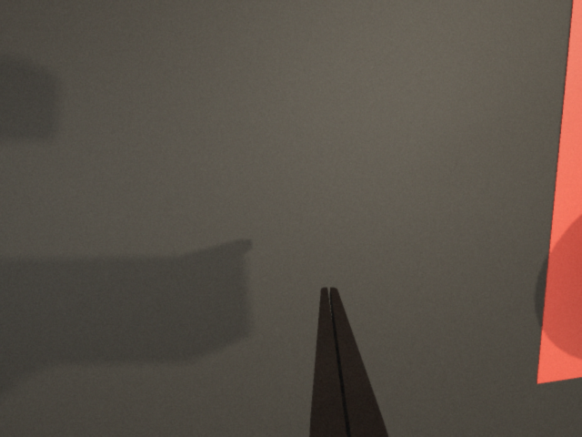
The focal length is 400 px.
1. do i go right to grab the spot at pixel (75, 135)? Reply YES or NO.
NO.
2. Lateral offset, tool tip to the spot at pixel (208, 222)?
5.6 cm left.
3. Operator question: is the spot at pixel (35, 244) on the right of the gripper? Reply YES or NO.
NO.
